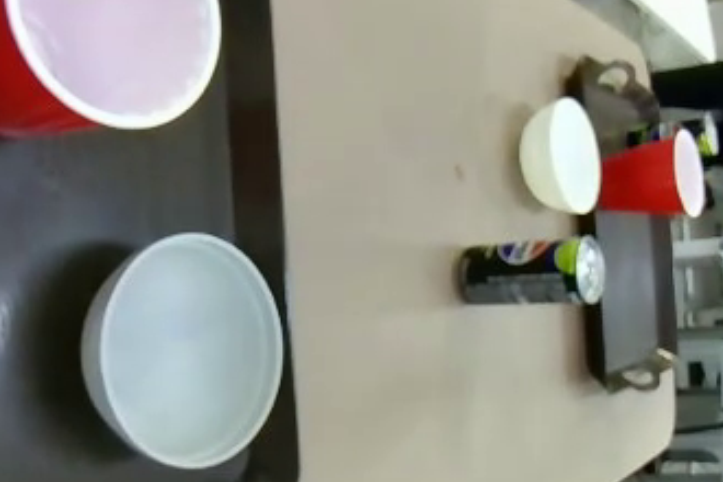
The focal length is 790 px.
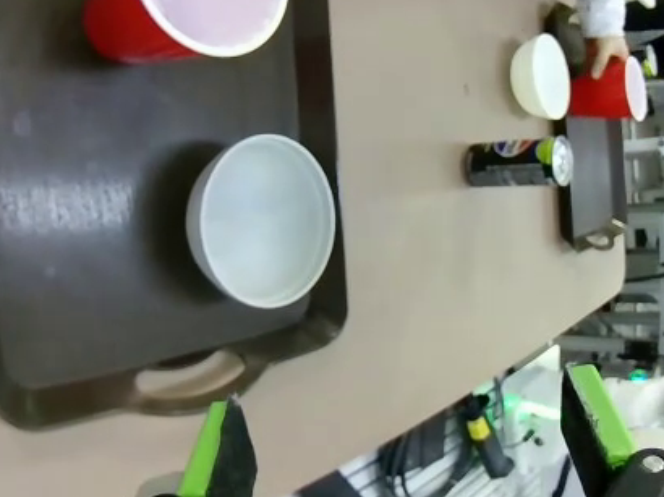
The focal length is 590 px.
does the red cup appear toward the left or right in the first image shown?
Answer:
right
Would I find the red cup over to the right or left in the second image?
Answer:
right
